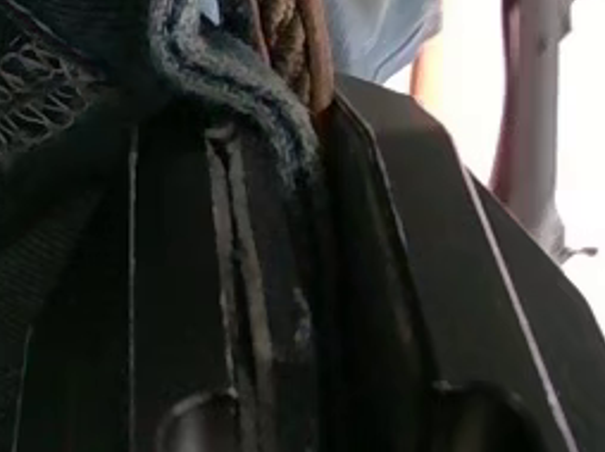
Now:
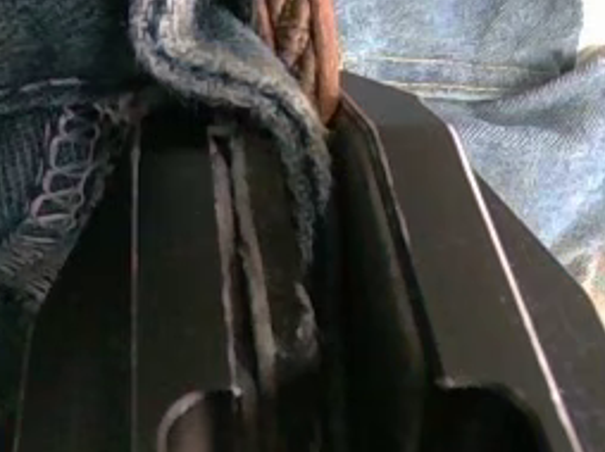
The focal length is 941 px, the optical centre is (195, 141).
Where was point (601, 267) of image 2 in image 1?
hidden
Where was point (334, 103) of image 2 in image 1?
on the gripper
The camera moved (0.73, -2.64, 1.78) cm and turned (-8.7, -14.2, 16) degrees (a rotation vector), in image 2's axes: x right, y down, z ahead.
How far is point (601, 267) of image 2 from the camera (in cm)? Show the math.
Same point in image 1: hidden, so can't triangulate
Depth: about 26.1 cm
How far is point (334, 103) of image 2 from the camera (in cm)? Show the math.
Same point in image 1: it moves with the camera, so can't triangulate
Depth: about 8.1 cm
